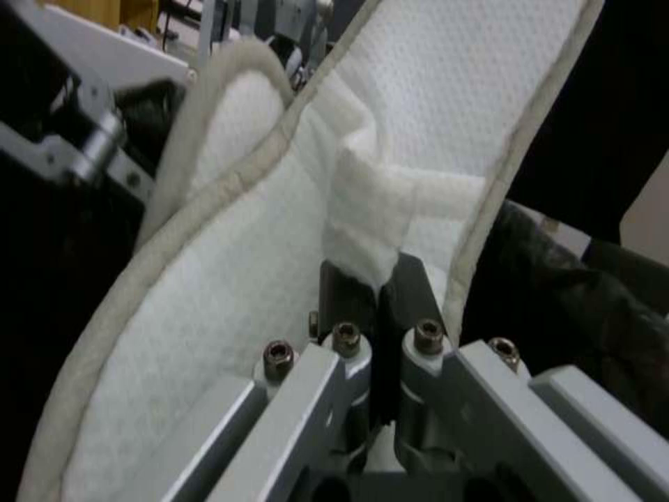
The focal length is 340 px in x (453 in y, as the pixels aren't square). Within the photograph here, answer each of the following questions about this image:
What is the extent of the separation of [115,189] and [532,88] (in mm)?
176

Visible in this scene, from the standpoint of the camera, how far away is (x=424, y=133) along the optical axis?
0.138 m

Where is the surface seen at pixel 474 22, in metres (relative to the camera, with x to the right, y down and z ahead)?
(0.056, -0.069, 0.138)

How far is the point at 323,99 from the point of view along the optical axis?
142 mm

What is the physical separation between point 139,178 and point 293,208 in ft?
0.247

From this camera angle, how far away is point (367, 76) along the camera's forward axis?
142mm

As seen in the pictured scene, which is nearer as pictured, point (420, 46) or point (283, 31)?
point (420, 46)

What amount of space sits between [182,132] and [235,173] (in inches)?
0.83

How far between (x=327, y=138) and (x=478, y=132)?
0.060m

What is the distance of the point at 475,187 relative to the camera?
0.434 feet

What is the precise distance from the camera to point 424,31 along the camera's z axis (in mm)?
141

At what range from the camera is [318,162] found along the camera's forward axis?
0.136 m

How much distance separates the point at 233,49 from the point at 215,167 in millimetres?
33

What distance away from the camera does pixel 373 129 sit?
0.135m

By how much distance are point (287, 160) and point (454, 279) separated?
0.245 feet

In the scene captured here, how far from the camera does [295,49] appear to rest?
2.370m

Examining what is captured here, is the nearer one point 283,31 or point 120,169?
point 120,169

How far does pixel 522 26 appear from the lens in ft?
0.441

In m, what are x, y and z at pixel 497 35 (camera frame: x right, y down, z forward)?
(0.065, -0.064, 0.136)

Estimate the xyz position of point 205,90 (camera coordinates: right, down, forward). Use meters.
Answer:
(-0.045, -0.040, 0.116)

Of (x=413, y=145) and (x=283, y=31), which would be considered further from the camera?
(x=283, y=31)
